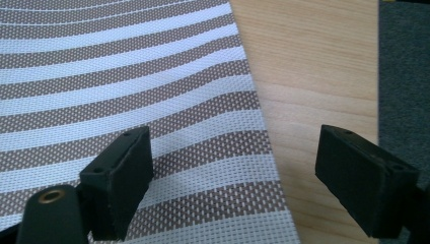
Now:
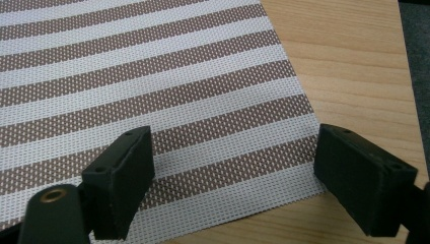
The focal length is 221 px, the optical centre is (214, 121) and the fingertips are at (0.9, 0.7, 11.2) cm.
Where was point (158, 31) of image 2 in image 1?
[151, 39]
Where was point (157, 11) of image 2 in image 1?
[147, 23]
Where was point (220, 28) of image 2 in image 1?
[200, 36]
